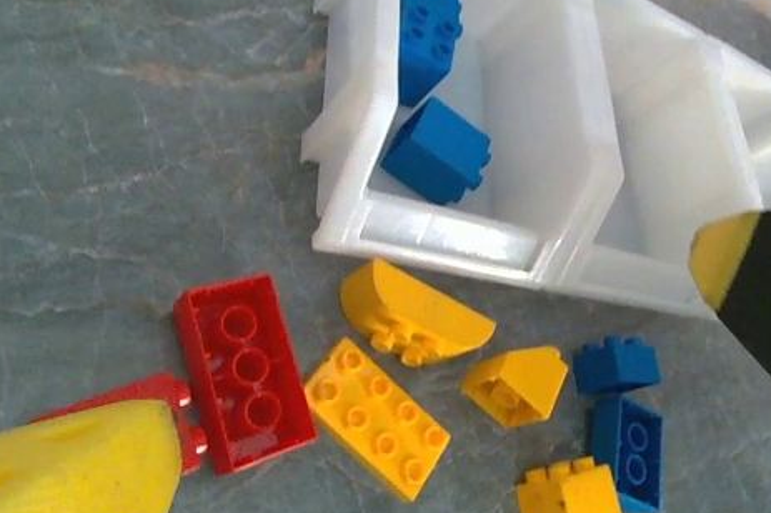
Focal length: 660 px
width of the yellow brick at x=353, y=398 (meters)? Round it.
Approximately 0.03 meters.
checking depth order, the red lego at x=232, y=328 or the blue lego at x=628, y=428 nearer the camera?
The red lego is closer to the camera.
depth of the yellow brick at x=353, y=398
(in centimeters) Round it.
Maybe 26 centimeters.
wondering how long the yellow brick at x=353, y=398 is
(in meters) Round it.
Somewhere around 0.06 meters.
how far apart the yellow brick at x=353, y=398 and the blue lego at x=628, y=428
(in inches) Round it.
6 inches
